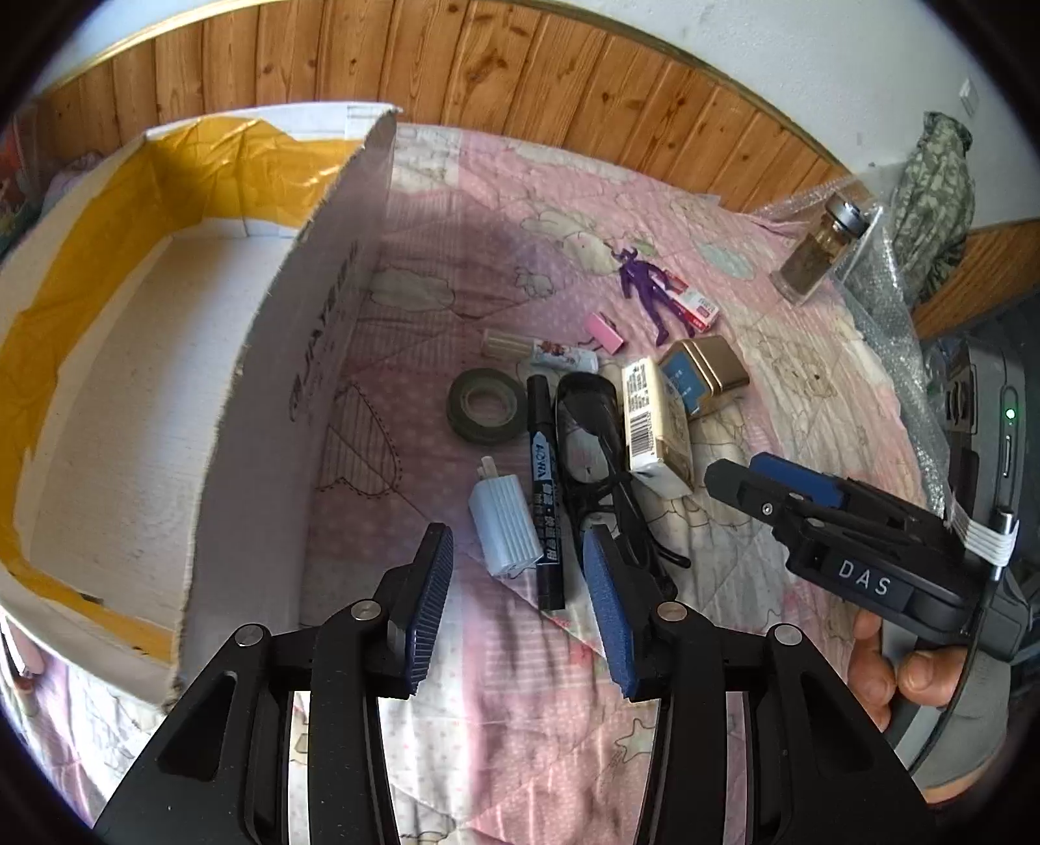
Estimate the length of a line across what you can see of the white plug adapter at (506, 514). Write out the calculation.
Actual size ~ 2.8 cm
Endpoints: (474, 525), (528, 507)
Apparent size = sqrt((528 - 474)**2 + (525 - 507)**2) = 57 px
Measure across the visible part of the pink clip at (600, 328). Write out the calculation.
Actual size ~ 3.4 cm
Endpoints: (589, 315), (619, 350)
Apparent size = sqrt((619 - 589)**2 + (350 - 315)**2) = 46 px
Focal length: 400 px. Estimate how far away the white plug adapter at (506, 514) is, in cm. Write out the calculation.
Distance = focal length * actual size / apparent size = 400 * 2.8 / 57 = 19.6 cm
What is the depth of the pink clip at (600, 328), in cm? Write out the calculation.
Distance = focal length * actual size / apparent size = 400 * 3.4 / 46 = 29.6 cm
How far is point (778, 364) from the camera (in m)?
0.353
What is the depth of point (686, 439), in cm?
23.9
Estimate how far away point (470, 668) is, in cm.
16.5
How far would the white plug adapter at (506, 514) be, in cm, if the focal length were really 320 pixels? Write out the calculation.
Distance = focal length * actual size / apparent size = 320 * 2.8 / 57 = 15.7 cm
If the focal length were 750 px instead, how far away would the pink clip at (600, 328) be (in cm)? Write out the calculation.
Distance = focal length * actual size / apparent size = 750 * 3.4 / 46 = 55.4 cm
